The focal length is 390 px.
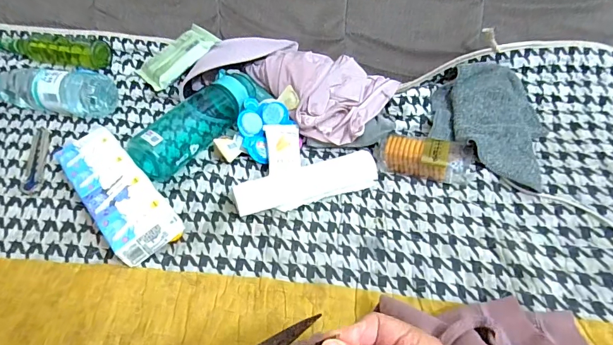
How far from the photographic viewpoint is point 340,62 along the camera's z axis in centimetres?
62.8

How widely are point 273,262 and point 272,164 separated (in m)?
0.149

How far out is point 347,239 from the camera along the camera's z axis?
18.87 inches

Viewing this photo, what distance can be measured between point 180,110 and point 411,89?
36.9cm

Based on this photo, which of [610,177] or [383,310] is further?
[610,177]

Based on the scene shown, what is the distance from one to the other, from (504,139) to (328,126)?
247 millimetres

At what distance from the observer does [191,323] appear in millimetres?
392

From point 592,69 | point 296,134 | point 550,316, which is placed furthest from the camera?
point 592,69

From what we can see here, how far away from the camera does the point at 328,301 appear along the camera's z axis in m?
0.419

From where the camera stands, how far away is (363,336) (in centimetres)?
25.7

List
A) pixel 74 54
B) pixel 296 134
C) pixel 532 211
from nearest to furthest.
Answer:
pixel 532 211 → pixel 296 134 → pixel 74 54

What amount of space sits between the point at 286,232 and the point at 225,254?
0.078 m

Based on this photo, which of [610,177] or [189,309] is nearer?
[189,309]

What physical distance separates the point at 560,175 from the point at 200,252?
472 millimetres

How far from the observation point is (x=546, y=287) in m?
0.409

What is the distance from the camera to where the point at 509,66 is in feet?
2.111

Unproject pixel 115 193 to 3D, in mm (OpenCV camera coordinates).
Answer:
(-225, 24, 460)

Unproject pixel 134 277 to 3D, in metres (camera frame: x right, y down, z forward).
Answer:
(-0.188, 0.114, 0.426)

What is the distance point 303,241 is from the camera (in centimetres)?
47.5

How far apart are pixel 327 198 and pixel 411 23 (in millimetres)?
364

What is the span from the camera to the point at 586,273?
1.366ft

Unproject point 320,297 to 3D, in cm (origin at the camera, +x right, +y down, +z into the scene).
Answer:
(1.5, 13.5, 42.1)

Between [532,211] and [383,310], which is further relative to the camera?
[532,211]
